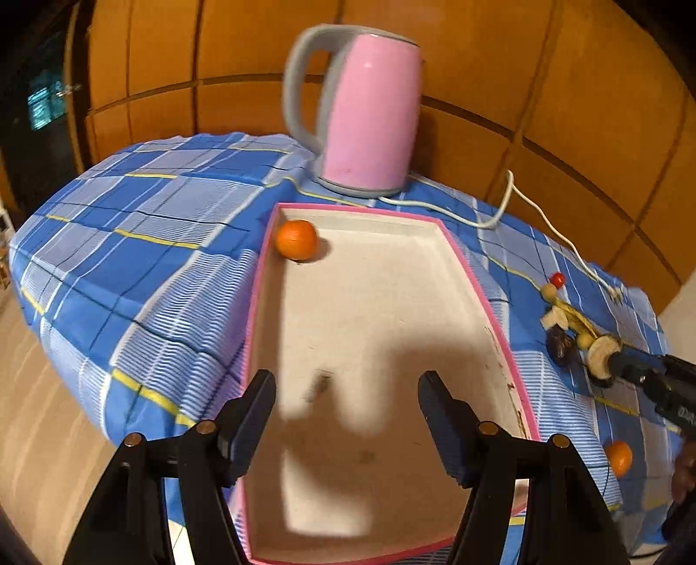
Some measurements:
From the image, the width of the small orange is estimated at 42 mm.
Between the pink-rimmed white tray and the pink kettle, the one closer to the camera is the pink-rimmed white tray.
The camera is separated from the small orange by 226 mm.
